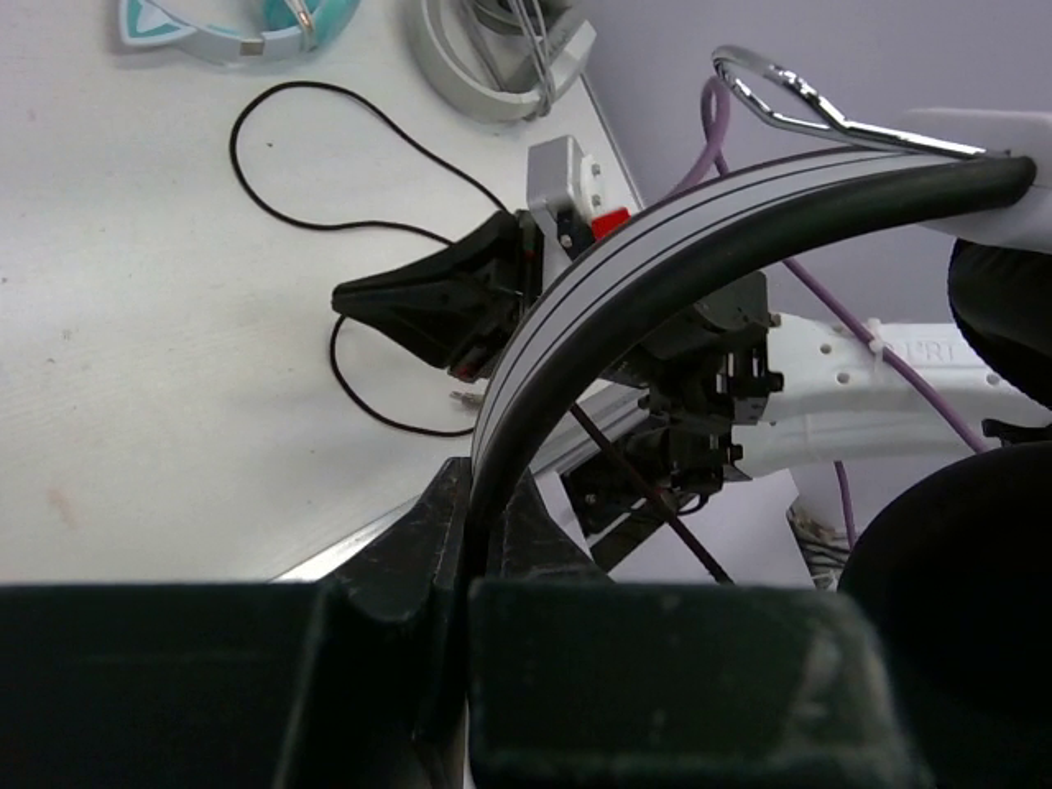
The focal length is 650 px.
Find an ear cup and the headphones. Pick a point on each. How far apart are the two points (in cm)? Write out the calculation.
Ear cup: at (998, 286), depth ~ 11.8 cm
Headphones: at (206, 41), depth ~ 48.5 cm
Offset in the image plane ~ 41.0 cm
Depth offset = 48.5 - 11.8 = 36.7 cm
Distance = sqrt(offset in the image plane**2 + depth offset**2) = sqrt(41.0**2 + 36.7**2) = 55.0 cm
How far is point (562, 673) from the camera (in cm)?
3.2
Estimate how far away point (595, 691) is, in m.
0.031
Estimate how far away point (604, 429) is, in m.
0.685
